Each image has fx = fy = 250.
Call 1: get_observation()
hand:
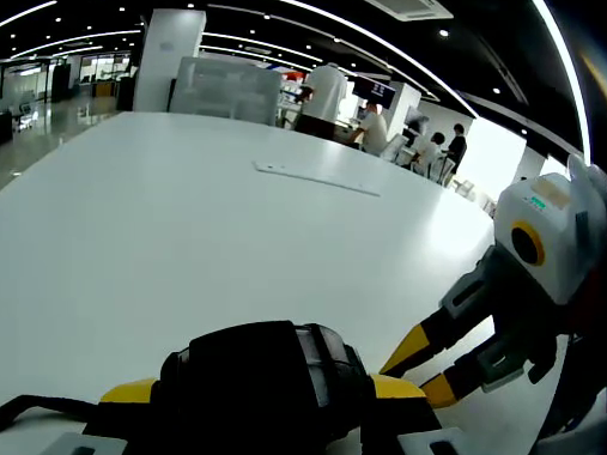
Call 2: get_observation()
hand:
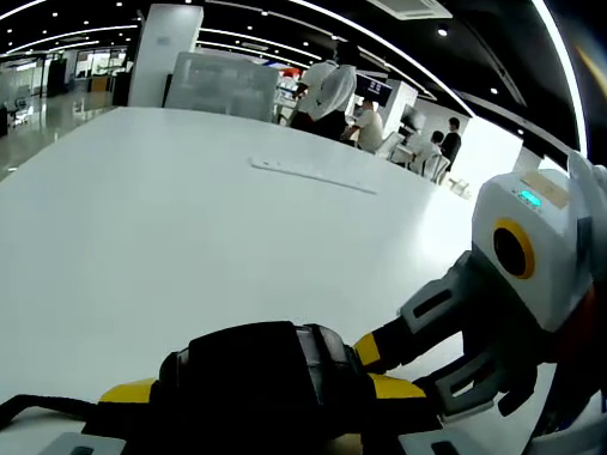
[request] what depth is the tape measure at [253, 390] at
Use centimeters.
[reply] roughly 6 centimeters
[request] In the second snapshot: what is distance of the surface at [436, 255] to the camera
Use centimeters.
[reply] roughly 40 centimeters
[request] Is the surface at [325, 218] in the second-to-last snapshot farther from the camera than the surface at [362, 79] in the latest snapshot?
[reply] no
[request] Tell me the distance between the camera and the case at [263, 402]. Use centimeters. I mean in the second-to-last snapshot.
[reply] roughly 6 centimeters
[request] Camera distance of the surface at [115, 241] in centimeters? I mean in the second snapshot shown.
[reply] roughly 18 centimeters
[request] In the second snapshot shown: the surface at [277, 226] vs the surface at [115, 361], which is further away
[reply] the surface at [277, 226]
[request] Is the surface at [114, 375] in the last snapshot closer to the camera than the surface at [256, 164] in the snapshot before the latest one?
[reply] yes
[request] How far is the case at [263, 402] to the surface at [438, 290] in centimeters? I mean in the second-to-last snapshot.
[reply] roughly 31 centimeters
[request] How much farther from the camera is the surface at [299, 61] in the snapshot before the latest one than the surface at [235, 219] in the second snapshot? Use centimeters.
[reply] 537 centimeters
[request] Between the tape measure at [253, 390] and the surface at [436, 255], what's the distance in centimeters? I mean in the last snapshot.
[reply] roughly 43 centimeters
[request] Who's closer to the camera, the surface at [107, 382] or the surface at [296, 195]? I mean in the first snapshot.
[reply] the surface at [107, 382]
